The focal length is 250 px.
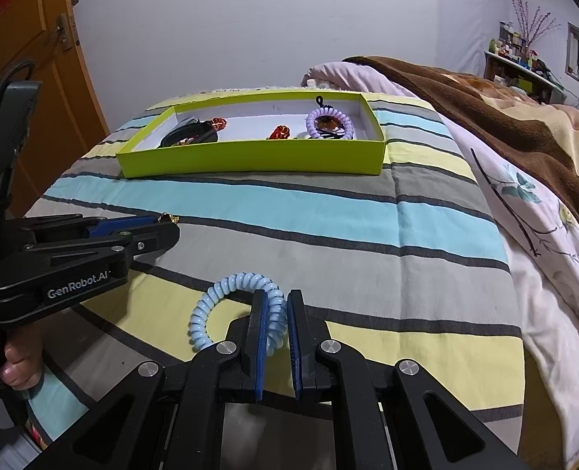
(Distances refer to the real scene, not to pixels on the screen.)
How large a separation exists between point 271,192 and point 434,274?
5.47 inches

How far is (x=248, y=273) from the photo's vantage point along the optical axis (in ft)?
0.466

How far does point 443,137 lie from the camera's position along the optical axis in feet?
0.877

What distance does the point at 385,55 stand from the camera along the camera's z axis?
1.192 meters

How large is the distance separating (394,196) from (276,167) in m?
0.105

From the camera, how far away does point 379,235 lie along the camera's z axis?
167 millimetres

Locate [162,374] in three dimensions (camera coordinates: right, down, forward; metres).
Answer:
(-0.038, 0.043, 0.061)

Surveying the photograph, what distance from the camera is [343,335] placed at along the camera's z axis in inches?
4.91

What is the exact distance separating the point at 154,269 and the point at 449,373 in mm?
196

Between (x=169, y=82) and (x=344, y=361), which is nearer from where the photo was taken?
(x=344, y=361)

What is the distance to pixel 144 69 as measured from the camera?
93.7cm

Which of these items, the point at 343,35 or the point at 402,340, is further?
the point at 343,35

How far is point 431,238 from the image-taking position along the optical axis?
15.9cm

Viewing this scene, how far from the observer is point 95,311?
134 mm

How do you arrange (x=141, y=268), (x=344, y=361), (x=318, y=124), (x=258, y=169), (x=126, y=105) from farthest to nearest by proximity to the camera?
1. (x=126, y=105)
2. (x=318, y=124)
3. (x=258, y=169)
4. (x=141, y=268)
5. (x=344, y=361)

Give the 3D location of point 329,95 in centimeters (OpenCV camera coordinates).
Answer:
(5.6, -18.6, 29.9)

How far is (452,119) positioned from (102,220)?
627 mm

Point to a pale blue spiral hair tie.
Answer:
(236,304)
